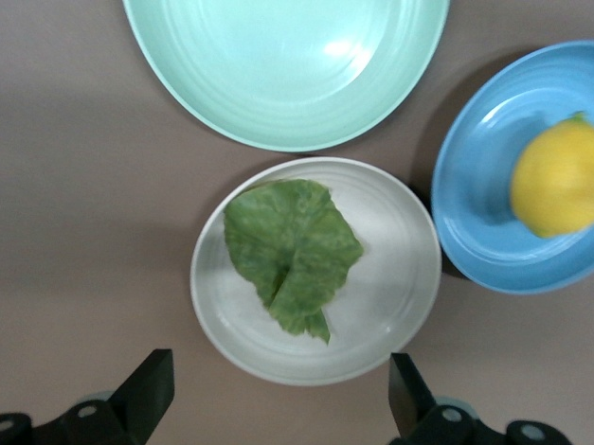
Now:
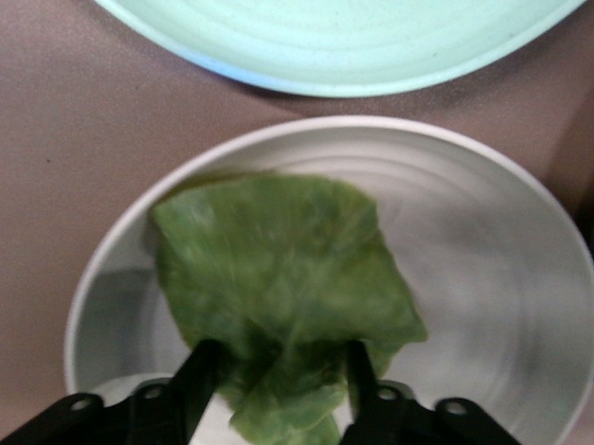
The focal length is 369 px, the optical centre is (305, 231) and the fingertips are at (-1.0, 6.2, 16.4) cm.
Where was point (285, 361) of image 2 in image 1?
[293, 269]
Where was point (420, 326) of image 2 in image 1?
[359, 245]
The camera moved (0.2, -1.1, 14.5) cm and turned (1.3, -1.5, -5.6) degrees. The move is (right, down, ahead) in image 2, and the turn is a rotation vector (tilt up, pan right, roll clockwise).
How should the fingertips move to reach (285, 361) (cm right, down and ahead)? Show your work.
Match in image 1: (293, 269)
Lens distortion: small
Without the rotation = (293, 269) rotated by (-1.3, 1.5, 5.6) degrees = (299, 277)
Disparity in y = 277 - 361 = -84 px
Pixels from centre = 277 - 231 = 46 px
Depth = (focal length · move down - pixels from centre · move ahead) / disparity = (369 · (-1.1) - 46 · 14.5) / (-84) = (-405.9 - 667) / (-84) = -1072.9 / (-84) = 12.8 cm
Right of the camera = (x - centre x) · depth / focal length = (285 - 305) · 12.8 / 369 = -0.7 cm
Down from the camera = (y - centre y) · depth / focal length = (361 - 231) · 12.8 / 369 = 4.5 cm
From the fingertips = (right, down, depth) - fingertips = (-0.7, 4.5, 12.8) - (-1.0, 6.2, 16.4) = (0.3, -1.7, -3.6) cm
Between the fingers? no
